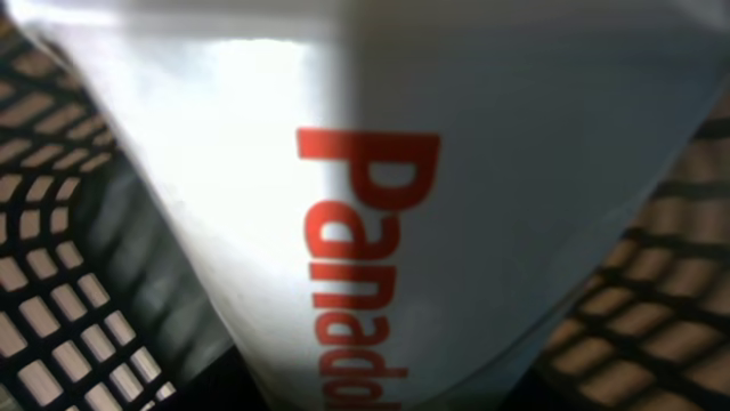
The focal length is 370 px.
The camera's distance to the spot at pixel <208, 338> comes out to 31.5 cm.
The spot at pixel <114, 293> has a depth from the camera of 29.6 cm.
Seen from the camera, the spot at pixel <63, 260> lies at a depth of 27.1 cm.
